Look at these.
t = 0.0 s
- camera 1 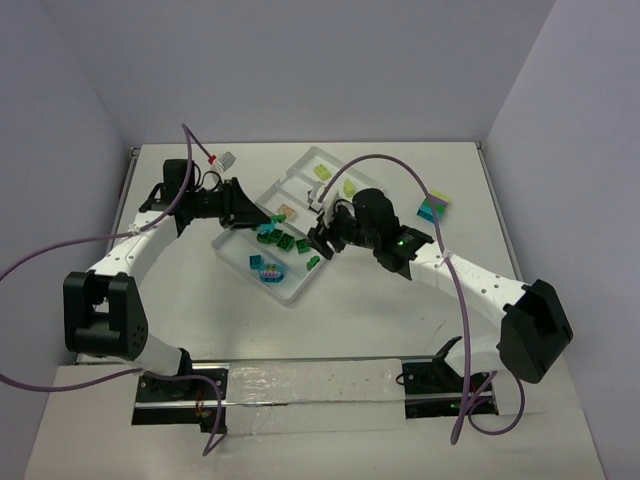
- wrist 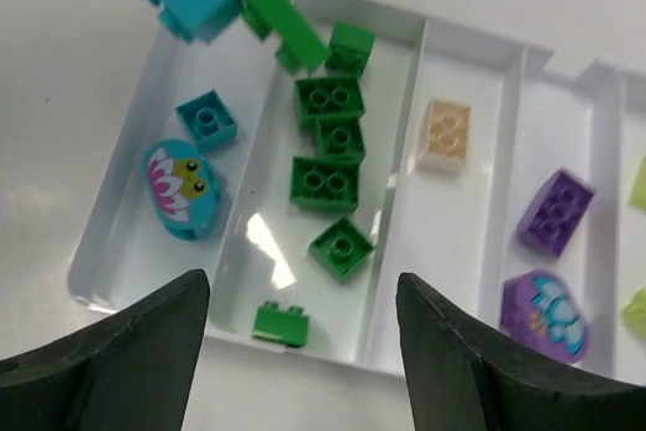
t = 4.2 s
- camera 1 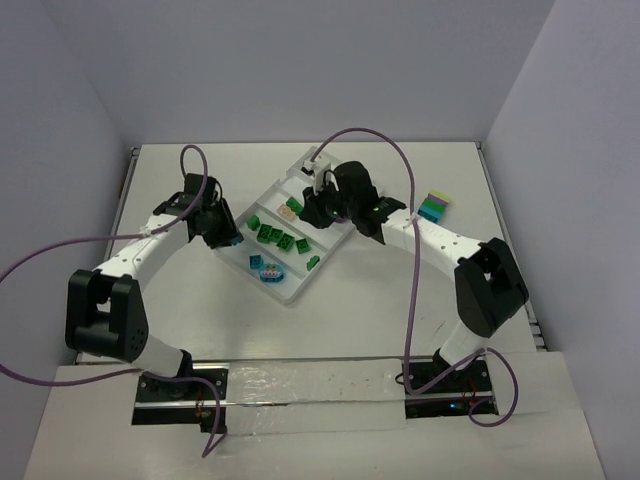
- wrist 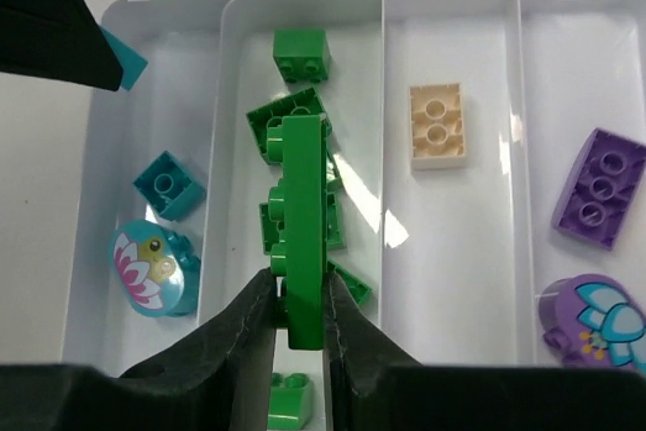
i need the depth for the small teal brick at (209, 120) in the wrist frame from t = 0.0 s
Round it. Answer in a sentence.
From the lens, the small teal brick at (209, 120) in the wrist frame from t = 0.0 s is about 35 centimetres away.
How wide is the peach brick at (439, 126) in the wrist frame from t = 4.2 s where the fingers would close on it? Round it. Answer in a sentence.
The peach brick at (439, 126) in the wrist frame from t = 4.2 s measures 3 centimetres across.
